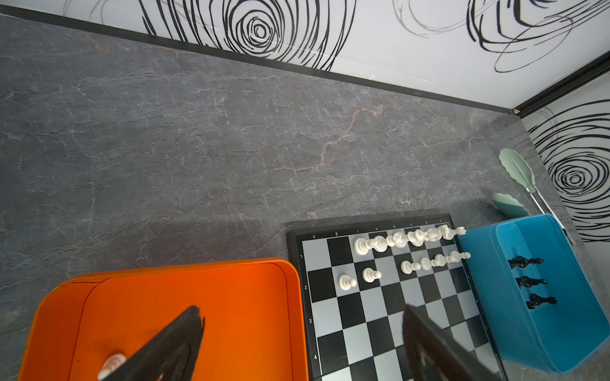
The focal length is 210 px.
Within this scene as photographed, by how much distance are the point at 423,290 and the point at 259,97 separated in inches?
13.69

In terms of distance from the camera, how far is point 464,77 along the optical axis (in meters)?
0.493

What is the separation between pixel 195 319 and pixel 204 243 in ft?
0.526

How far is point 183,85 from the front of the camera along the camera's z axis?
288mm

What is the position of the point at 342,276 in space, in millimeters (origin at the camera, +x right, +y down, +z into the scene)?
(46, 91, 253)

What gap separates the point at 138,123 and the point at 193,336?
0.862 ft

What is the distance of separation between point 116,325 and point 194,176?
0.488ft

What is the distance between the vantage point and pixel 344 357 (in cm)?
22.8

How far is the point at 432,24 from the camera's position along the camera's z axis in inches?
14.82

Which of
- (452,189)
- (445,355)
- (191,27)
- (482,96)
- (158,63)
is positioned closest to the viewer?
(445,355)

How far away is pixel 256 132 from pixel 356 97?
208 millimetres

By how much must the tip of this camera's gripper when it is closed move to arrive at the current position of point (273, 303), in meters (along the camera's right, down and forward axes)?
(-0.032, 0.062, 0.140)

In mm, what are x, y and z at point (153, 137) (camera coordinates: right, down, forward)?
(-179, -63, 254)

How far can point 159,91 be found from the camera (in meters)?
0.275

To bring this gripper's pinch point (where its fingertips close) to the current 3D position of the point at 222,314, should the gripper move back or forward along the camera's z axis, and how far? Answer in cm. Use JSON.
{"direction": "forward", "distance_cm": 12.2}

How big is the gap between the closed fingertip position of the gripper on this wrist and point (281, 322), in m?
0.159

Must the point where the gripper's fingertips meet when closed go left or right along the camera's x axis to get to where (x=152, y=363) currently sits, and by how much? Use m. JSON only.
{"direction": "left", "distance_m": 0.045}

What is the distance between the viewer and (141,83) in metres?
0.271

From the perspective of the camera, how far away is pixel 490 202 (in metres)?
0.424

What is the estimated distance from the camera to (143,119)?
10.13 inches

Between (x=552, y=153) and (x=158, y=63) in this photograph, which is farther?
(x=552, y=153)

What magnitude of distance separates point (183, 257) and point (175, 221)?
3.8 cm

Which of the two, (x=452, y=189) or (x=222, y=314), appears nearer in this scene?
(x=222, y=314)

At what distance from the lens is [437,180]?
39.4 centimetres

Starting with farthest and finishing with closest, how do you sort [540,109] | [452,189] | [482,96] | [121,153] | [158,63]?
[540,109]
[482,96]
[452,189]
[158,63]
[121,153]

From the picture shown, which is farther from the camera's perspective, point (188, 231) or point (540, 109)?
point (540, 109)

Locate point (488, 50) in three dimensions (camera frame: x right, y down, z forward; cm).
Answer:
(38.0, -27.7, 43.8)
